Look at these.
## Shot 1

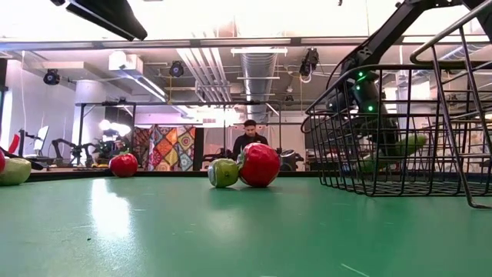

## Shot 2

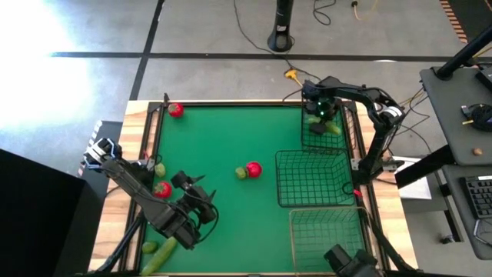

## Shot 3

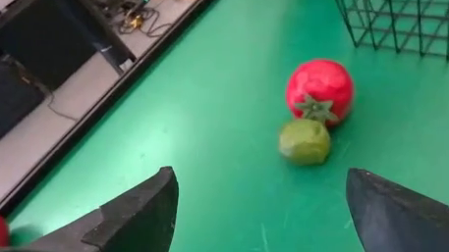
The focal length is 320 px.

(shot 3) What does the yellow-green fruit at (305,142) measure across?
Looks like 5.0 centimetres.

